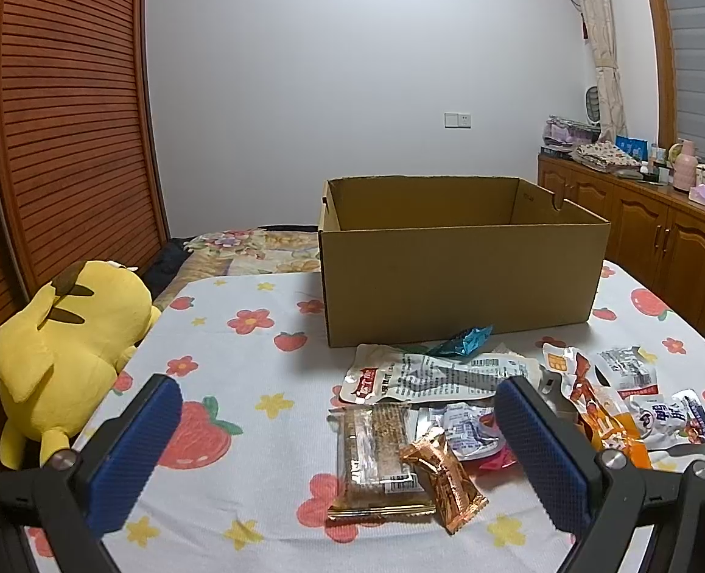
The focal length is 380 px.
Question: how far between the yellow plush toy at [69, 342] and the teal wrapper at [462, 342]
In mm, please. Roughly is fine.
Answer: 611

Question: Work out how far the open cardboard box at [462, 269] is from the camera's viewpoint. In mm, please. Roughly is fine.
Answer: 331

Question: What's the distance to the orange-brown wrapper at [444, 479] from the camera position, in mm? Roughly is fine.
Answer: 204

